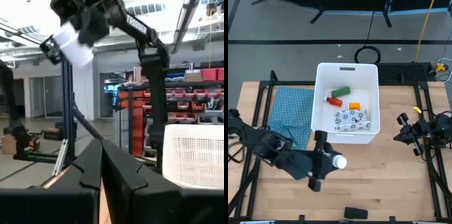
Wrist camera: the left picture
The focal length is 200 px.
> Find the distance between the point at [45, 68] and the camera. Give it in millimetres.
approx. 4353 mm
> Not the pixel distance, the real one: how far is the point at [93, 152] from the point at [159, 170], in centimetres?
approx. 69.9 cm
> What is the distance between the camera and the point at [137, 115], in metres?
approx. 2.621 m
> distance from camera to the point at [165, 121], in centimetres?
approx. 69.5 cm
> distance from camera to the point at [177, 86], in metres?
approx. 2.232 m
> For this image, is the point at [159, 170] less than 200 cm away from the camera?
yes
